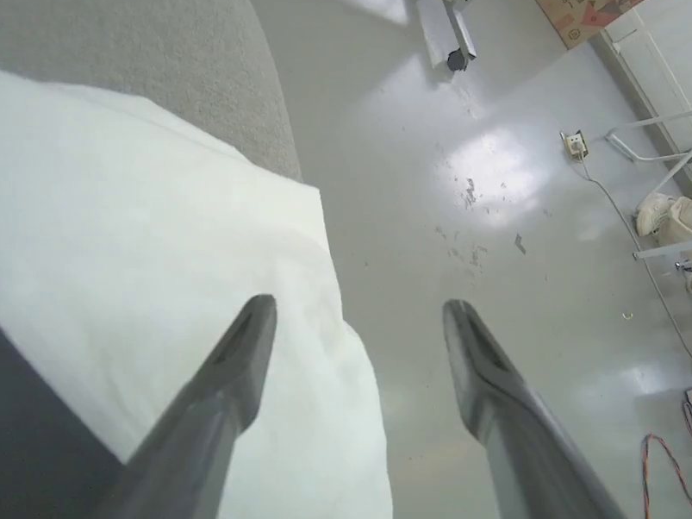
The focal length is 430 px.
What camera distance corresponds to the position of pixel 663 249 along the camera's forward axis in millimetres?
1727

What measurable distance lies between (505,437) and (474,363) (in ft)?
0.055

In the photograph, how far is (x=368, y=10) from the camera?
1.067 metres

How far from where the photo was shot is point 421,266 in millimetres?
854

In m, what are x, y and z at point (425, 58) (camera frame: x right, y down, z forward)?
(0.213, -0.538, 1.147)

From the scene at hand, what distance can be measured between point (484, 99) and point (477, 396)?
4.443 ft

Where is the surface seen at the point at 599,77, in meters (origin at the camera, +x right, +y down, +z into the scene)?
(1.291, -0.928, 2.162)

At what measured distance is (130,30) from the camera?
0.690 feet

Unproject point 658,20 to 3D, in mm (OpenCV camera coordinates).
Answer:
(1592, -1218, 2137)

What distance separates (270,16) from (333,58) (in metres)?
0.152

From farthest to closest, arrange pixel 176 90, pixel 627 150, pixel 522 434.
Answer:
pixel 627 150
pixel 176 90
pixel 522 434

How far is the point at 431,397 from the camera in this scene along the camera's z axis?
0.750 m

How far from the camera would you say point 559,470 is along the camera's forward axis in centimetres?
6.1

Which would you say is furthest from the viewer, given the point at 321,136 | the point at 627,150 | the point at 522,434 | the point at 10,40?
the point at 627,150

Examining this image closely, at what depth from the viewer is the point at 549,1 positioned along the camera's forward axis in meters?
1.853

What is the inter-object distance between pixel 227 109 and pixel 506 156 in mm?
1146

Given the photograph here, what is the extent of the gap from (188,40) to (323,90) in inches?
26.08

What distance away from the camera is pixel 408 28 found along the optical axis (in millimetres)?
1150

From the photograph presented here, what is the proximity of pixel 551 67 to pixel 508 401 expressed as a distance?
2043 mm

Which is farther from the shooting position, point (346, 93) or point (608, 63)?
point (608, 63)

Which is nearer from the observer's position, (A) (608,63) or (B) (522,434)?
(B) (522,434)

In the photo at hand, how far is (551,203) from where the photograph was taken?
1.316 m
